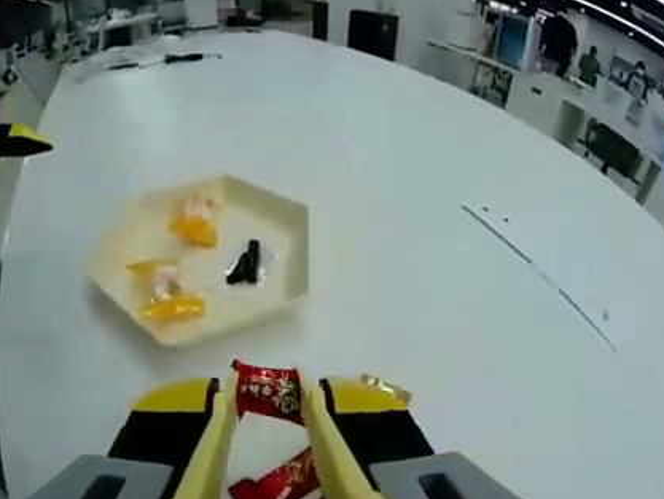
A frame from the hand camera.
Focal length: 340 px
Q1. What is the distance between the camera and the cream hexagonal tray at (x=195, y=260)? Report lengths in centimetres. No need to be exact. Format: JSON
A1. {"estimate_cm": 31}

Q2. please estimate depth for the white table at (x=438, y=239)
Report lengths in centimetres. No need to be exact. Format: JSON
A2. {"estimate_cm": 38}

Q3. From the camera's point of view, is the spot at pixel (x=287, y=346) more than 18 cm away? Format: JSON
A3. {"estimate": true}

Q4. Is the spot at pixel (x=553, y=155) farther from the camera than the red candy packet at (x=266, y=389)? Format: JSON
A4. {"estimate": true}

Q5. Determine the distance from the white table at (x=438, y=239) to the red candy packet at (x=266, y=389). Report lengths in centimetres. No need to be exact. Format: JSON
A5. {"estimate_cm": 31}

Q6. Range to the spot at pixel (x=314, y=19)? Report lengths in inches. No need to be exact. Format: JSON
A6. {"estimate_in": 118}

